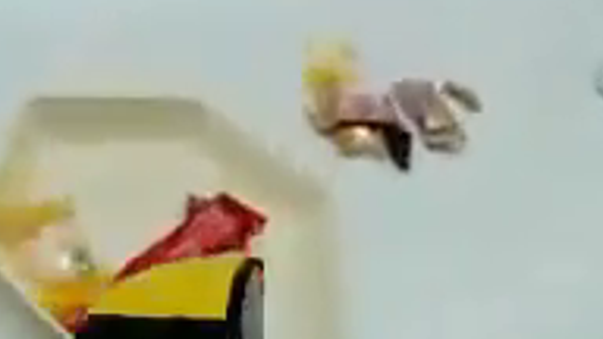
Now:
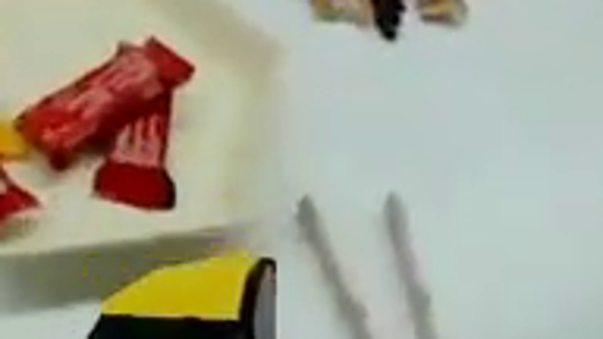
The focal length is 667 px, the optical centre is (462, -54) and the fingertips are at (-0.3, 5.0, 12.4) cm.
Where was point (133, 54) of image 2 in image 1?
[210, 210]
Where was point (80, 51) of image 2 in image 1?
[157, 207]
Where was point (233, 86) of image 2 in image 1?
[291, 231]
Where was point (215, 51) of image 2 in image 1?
[270, 200]
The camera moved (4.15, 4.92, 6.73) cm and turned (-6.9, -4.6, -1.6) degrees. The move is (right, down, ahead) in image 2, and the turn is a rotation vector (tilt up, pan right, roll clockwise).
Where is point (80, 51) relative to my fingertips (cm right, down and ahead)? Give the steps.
Match in image 1: (157, 207)
Lens distortion: significant, but it mostly cancels in the depth
Without the rotation = (157, 207) rotated by (6.9, 4.6, 1.6) degrees = (224, 104)
Disparity in x = 224 - 80 = 144 px
Pixels from centre = 224 - 462 = -238 px
Depth = (focal length * move right - pixels from centre * move ahead) / disparity = (667 * 4.15 - (-238) * 6.73) / 144 = (2768.05 - (-1601.74)) / 144 = 4369.79 / 144 = 30.3 cm
Right of the camera: about -19.9 cm
Down from the camera: about 5.5 cm
From the fingertips = (right, down, depth) - fingertips = (-19.9, 5.5, 30.3) - (-0.3, 5.0, 12.4) = (-19.6, 0.5, 17.9) cm
Between the fingers? no
